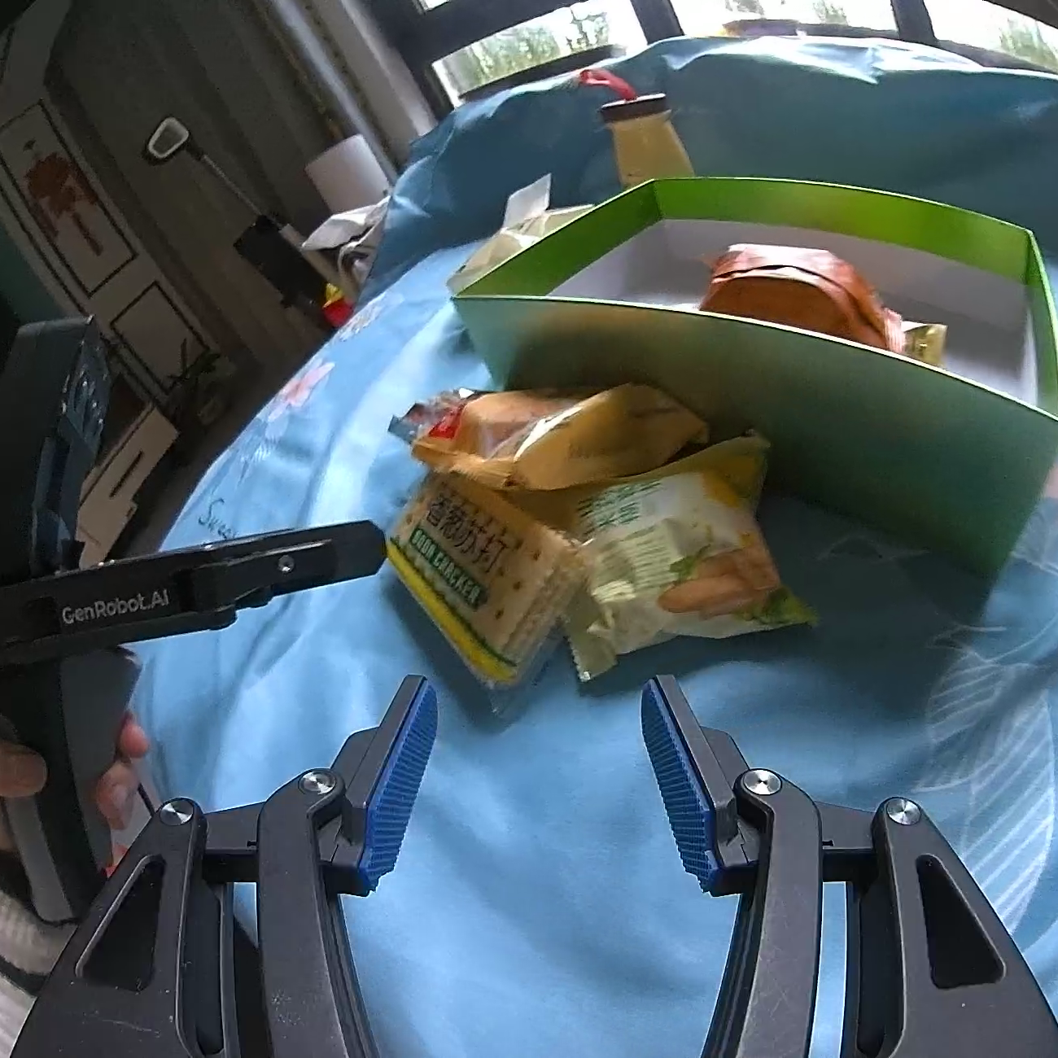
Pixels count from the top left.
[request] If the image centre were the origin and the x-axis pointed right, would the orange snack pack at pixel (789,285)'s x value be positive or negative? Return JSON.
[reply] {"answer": "positive"}
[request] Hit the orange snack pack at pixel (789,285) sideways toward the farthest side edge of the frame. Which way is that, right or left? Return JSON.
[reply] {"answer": "left"}
